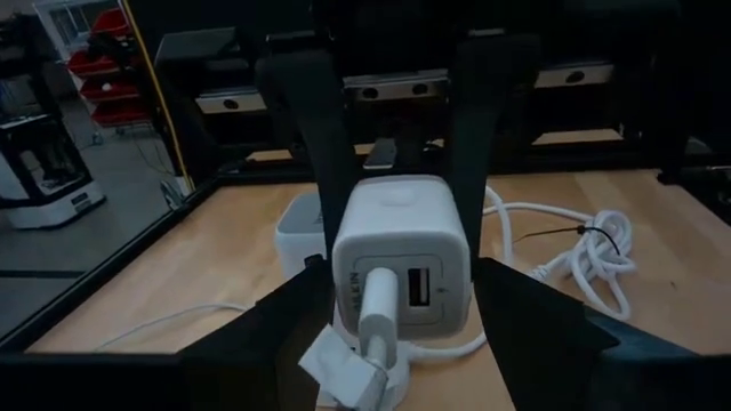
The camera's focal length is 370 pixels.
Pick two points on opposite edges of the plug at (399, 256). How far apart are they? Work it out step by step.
Real size ≈ 5.0 cm
Edge pixels: (396, 175), (404, 340)
Apparent size = √((404 - 396)² + (340 - 175)²) = 165 px
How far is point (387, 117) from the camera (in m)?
0.167
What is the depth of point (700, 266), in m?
0.354
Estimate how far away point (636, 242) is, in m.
0.396
